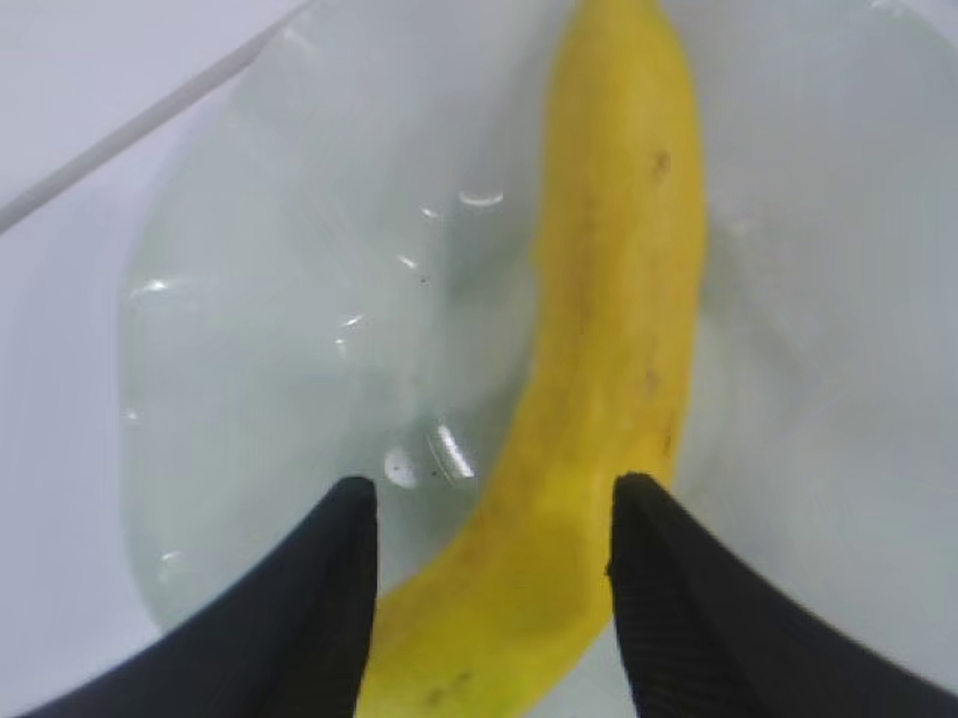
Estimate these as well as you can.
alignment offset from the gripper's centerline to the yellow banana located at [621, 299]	Right: 28 mm, up: 23 mm.
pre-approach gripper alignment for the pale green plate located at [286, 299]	Left: 54 mm, up: 11 mm.
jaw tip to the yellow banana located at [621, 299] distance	60 mm.
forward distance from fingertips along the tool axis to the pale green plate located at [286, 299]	84 mm.
